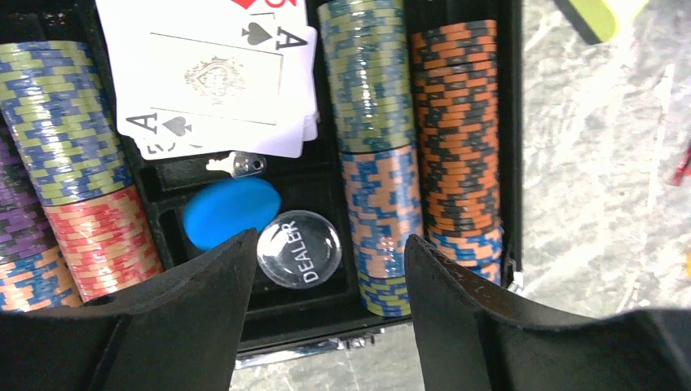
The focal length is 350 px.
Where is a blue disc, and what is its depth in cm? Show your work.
Pixel: (236, 205)
Endpoints: (184, 226), (277, 193)
Size in pixels = √((277 − 184)² + (226 − 193)²) = 99 px
True size ≈ 4.8 cm
Depth = focal length × true size / size in pixels = 350 × 4.8 / 99 = 17.0 cm
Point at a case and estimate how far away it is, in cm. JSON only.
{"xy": [296, 318], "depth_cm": 20.3}
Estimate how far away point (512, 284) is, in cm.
20.8
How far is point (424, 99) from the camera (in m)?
0.17
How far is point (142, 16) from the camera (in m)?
0.15
